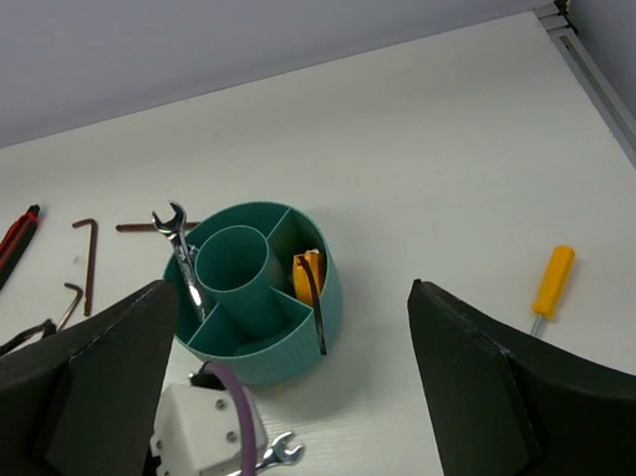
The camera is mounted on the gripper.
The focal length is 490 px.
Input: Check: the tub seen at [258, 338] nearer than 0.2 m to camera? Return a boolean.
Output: False
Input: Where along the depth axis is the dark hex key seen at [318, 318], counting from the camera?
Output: The z-distance from the camera to the dark hex key seen at [318, 318] is 0.366 m.
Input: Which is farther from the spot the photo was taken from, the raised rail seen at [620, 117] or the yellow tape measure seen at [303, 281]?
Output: Of the pair the raised rail seen at [620, 117] and the yellow tape measure seen at [303, 281], the one farther out is the raised rail.
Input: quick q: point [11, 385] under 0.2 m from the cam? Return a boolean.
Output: True
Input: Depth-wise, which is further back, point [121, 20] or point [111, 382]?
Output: Of the pair point [121, 20] and point [111, 382], the one farther out is point [121, 20].
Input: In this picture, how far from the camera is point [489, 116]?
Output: Looking through the camera, point [489, 116] is about 0.558 m away.
